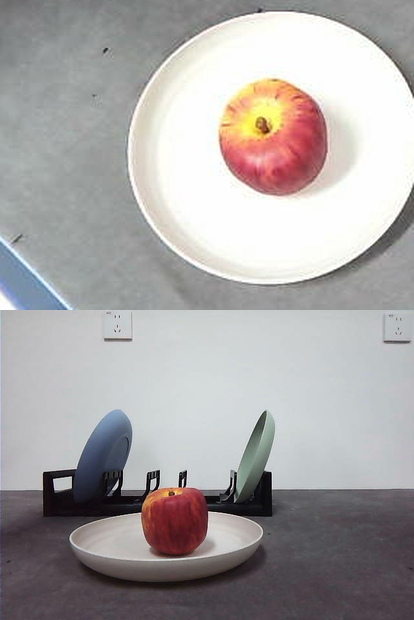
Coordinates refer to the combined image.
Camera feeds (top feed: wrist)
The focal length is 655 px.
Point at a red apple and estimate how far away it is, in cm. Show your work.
Pixel: (273, 137)
Opposite edges: (273, 79), (273, 195)
Apparent size = 195 - 79 = 116 px
Physical size: about 7.4 cm
Depth = focal length * physical size / apparent size = 655 * 7.4 / 116 = 41.8 cm
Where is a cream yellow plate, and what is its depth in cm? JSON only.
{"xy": [191, 188], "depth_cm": 46.2}
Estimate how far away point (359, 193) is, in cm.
44.8
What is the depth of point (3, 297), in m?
0.45
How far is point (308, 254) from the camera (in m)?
0.44
